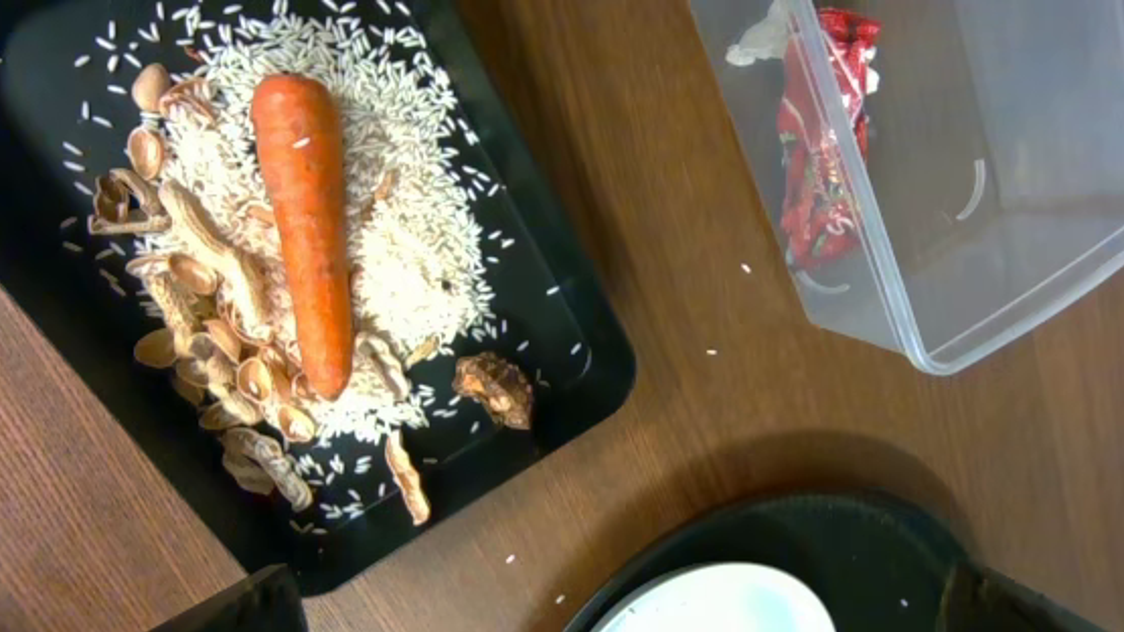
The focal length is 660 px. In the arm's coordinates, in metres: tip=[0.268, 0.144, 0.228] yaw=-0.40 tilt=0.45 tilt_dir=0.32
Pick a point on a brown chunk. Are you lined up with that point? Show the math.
Brown chunk: at (493, 383)
Spot straight below the gripper: (455, 358)
Gap right in the image ≈ 0.015 m
Gap up in the image ≈ -0.010 m
Image right, in the arm's axes = (cos(yaw), sin(yaw)) = (cos(-0.40), sin(-0.40)) = (0.921, -0.389)
Image up, in the arm's axes = (-sin(yaw), cos(yaw)) = (0.389, 0.921)
Move = gap right * image right + gap up * image up = 0.015 * (0.921, -0.389) + (-0.010) * (0.389, 0.921) = (0.010, -0.015) m
Target = tip + move = (0.268, 0.144) + (0.010, -0.015) = (0.278, 0.129) m
Distance to move = sqrt(0.010^2 + (-0.015)^2) = 0.018 m
Lined up (within 0.02 m)? 0.018 < 0.02, so yes
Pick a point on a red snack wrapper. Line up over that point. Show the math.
Red snack wrapper: at (817, 221)
Spot straight below the gripper: (455, 358)
Gap right in the image ≈ 0.165 m
Gap up in the image ≈ 0.067 m
Image right, in the arm's axes = (cos(yaw), sin(yaw)) = (cos(-0.40), sin(-0.40)) = (0.921, -0.389)
Image up, in the arm's axes = (-sin(yaw), cos(yaw)) = (0.389, 0.921)
Move = gap right * image right + gap up * image up = 0.165 * (0.921, -0.389) + 0.067 * (0.389, 0.921) = (0.178, -0.002) m
Target = tip + move = (0.268, 0.144) + (0.178, -0.002) = (0.446, 0.142) m
Distance to move = sqrt(0.178^2 + (-0.002)^2) = 0.178 m
Already lined up (within 0.02 m)? 0.178 >= 0.02, so no
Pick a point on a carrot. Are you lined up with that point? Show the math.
Carrot: at (294, 110)
Spot straight below the gripper: (455, 358)
Gap right in the image ≈ -0.060 m
Gap up in the image ≈ 0.103 m
Image right, in the arm's axes = (cos(yaw), sin(yaw)) = (cos(-0.40), sin(-0.40)) = (0.921, -0.389)
Image up, in the arm's axes = (-sin(yaw), cos(yaw)) = (0.389, 0.921)
Move = gap right * image right + gap up * image up = -0.060 * (0.921, -0.389) + 0.103 * (0.389, 0.921) = (-0.015, 0.118) m
Target = tip + move = (0.268, 0.144) + (-0.015, 0.118) = (0.253, 0.262) m
Distance to move = sqrt((-0.015)^2 + 0.118^2) = 0.119 m
Lined up (within 0.02 m)? 0.119 >= 0.02, so no
